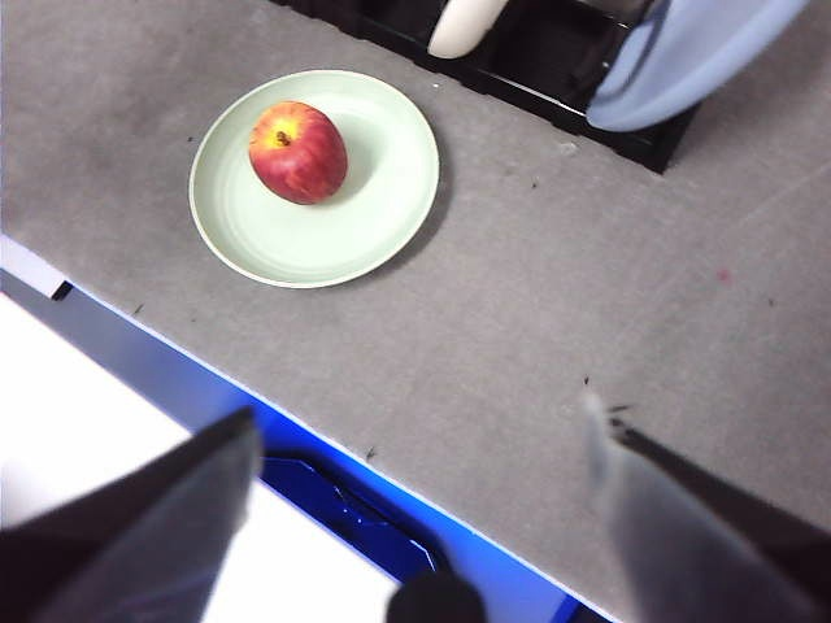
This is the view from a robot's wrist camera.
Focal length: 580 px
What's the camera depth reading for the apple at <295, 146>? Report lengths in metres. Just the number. 0.425
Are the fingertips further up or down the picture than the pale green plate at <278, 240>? down
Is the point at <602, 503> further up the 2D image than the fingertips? no
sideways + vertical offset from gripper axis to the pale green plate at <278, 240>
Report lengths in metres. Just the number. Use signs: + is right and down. (-0.118, 0.047)
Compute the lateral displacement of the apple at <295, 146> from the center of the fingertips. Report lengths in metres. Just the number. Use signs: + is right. -0.094
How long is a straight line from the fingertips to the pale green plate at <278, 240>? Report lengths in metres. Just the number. 0.369
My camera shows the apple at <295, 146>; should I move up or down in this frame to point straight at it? up
